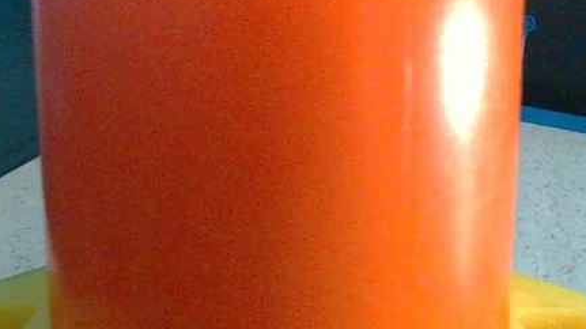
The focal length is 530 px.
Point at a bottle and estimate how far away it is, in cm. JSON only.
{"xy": [271, 118], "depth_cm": 4.5}
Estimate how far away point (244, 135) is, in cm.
4.5
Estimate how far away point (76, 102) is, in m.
0.049
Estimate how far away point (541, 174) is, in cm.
46.1
